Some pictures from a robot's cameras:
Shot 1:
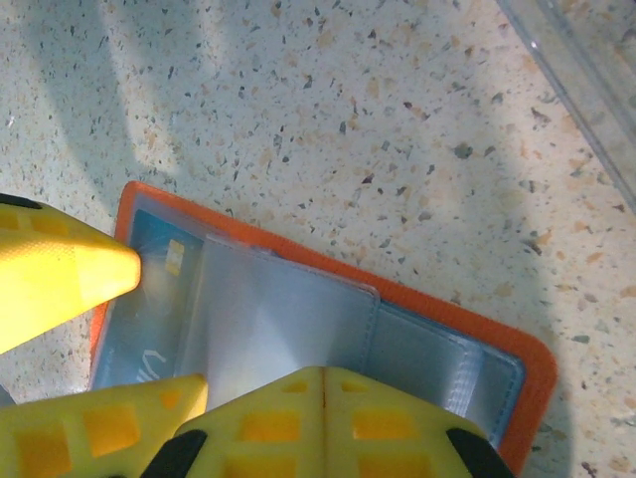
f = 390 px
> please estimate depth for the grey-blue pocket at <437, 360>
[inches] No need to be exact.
3 inches
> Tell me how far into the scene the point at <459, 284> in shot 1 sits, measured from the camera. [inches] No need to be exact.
3 inches
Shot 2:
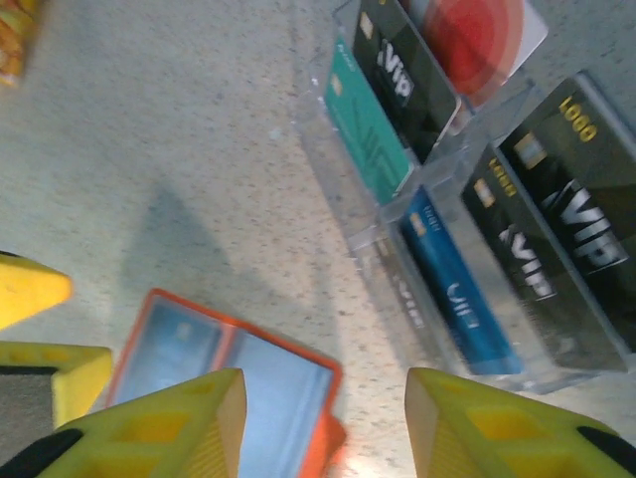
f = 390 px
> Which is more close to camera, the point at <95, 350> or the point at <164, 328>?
the point at <95, 350>
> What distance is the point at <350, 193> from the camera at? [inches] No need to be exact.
10 inches
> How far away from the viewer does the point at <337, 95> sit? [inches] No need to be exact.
9 inches
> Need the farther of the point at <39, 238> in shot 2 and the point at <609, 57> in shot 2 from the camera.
the point at <39, 238> in shot 2
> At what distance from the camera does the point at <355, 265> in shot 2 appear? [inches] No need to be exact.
10 inches
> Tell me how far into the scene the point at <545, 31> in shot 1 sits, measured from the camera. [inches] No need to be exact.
3 inches
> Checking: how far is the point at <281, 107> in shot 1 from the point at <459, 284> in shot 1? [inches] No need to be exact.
3 inches
